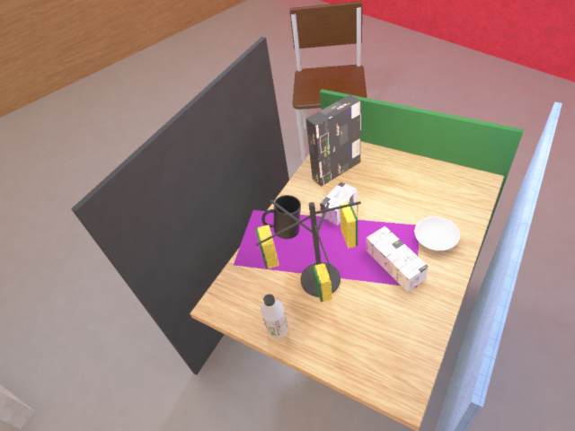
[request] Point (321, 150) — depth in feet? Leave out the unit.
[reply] 4.9
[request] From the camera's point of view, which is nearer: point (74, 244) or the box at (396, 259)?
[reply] box at (396, 259)
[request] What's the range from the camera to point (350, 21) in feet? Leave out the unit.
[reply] 8.3
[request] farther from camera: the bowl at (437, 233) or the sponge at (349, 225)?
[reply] bowl
